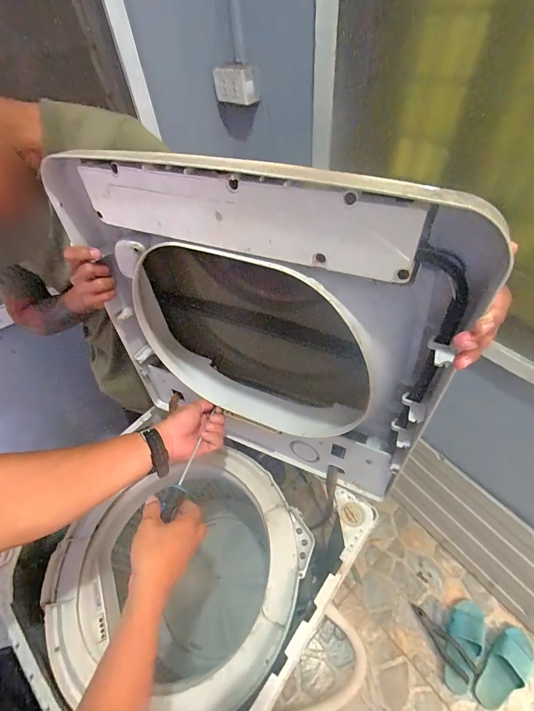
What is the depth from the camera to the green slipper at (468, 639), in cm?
97.8
